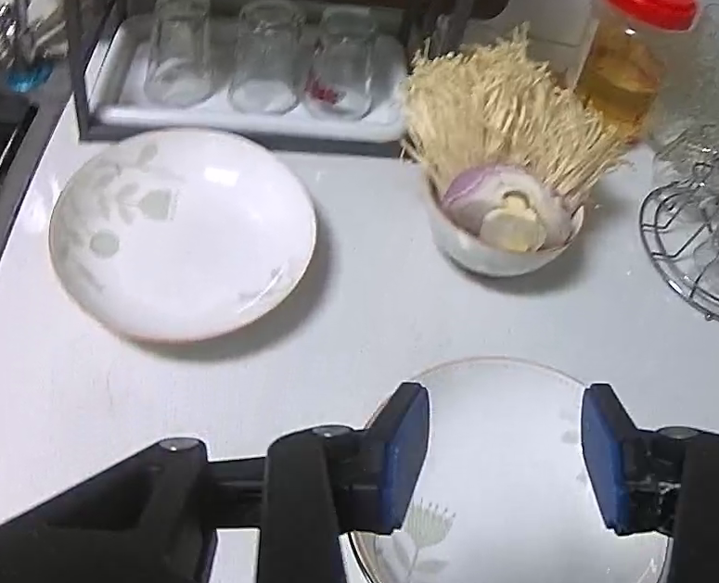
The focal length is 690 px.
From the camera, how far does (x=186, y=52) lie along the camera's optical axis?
55.3 centimetres

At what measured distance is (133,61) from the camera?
58.1 cm

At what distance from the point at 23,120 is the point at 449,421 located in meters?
0.43

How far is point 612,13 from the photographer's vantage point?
0.54 meters

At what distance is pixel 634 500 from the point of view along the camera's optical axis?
101 millimetres

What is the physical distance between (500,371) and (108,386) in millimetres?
244

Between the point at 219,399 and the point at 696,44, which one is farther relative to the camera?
the point at 696,44

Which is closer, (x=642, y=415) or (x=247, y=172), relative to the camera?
(x=642, y=415)

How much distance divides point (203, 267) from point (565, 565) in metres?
0.30

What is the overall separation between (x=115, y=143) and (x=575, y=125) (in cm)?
36.1

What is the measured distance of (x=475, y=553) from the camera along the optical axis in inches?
14.67

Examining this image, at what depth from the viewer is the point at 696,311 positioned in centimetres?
52.1

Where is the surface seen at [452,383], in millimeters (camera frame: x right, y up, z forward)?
(55, -56, 420)

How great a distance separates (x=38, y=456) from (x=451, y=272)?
12.35 inches

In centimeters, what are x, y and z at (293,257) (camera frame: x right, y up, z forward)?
(-4.4, 2.2, 46.3)

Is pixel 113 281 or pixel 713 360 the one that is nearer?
pixel 113 281

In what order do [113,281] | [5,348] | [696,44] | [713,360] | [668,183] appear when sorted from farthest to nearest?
[668,183] → [696,44] → [713,360] → [113,281] → [5,348]

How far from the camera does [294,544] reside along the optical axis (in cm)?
7.7

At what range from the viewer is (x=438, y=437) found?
0.41 m

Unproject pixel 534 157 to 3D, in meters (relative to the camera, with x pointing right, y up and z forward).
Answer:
(0.122, 0.095, 0.471)

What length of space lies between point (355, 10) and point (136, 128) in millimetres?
201

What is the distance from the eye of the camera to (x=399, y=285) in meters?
0.49

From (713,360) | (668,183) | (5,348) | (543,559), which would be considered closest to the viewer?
(543,559)
